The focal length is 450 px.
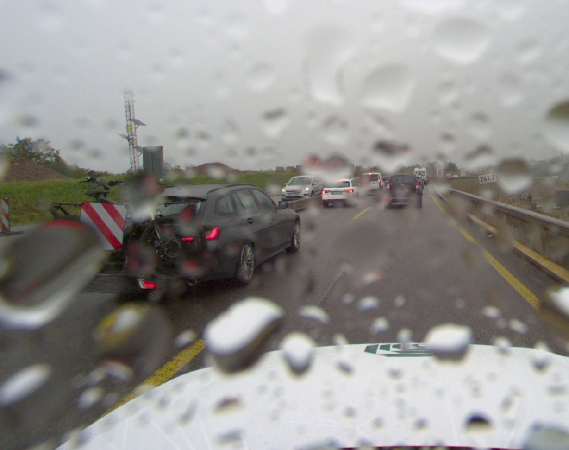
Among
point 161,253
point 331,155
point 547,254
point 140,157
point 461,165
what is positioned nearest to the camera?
point 161,253

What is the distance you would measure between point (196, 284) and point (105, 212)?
4.05 feet

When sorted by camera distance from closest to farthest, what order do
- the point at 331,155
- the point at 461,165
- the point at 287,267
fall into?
1. the point at 287,267
2. the point at 461,165
3. the point at 331,155

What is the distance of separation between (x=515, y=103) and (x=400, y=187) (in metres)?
7.83

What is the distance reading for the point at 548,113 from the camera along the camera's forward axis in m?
11.8

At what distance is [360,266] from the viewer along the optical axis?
7610 millimetres

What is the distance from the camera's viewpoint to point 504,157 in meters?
12.7

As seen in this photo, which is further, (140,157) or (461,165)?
(461,165)

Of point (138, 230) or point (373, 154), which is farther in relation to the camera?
point (373, 154)

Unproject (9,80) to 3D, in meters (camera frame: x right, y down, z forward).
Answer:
(-2.50, -1.39, 4.91)

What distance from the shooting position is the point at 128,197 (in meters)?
5.25

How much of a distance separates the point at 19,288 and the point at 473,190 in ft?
38.6

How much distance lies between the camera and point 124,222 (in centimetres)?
527

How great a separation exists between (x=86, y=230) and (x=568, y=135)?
12.5 metres

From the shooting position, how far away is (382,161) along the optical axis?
780 inches

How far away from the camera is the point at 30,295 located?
5.13 metres

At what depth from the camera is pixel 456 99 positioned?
13001 millimetres

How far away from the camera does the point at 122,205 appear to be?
5.17 metres

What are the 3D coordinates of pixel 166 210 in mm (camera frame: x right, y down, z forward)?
(-1180, -183, 5304)

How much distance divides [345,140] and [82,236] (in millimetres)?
17859

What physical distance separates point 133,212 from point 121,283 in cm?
71

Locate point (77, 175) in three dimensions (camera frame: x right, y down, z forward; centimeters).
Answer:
(-206, -55, 535)

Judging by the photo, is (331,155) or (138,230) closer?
(138,230)
